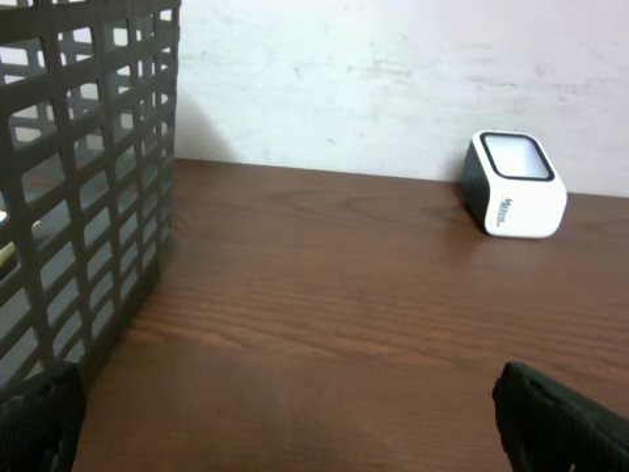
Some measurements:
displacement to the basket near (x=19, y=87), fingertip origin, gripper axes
Left by 92 mm, up by 54 mm, forward by 83 mm

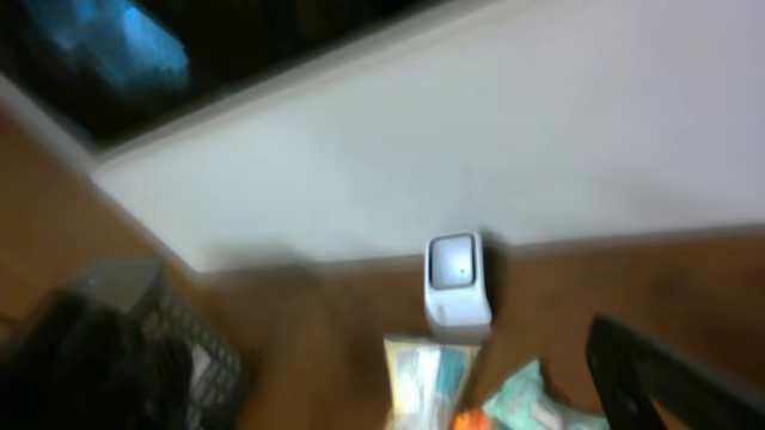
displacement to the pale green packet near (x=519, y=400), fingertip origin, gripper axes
Right by 153 mm, down by 293 mm, forward by 230 mm

